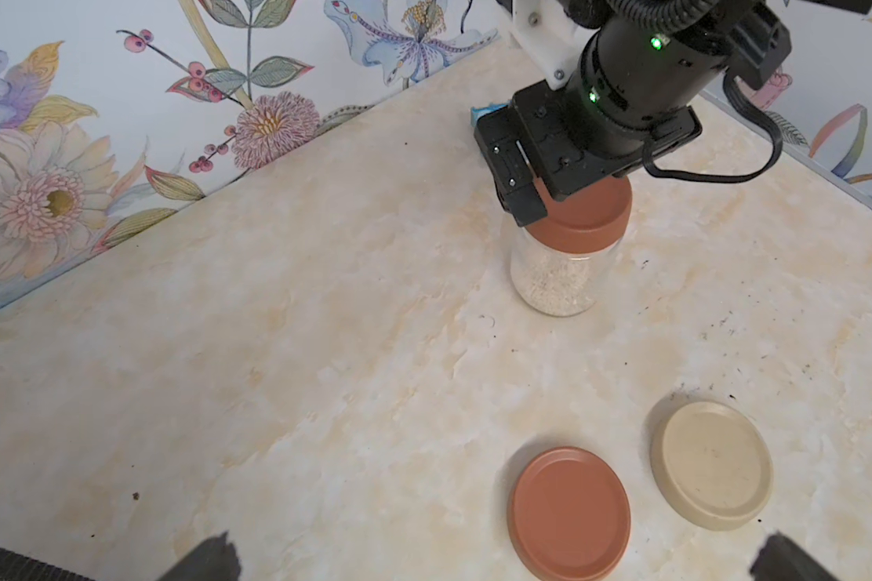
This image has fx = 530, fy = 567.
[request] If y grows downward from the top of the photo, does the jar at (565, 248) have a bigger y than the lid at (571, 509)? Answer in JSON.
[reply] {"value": "no"}
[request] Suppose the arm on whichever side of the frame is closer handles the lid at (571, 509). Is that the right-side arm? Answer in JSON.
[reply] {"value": "yes"}
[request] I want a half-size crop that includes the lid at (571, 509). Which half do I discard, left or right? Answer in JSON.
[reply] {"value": "left"}
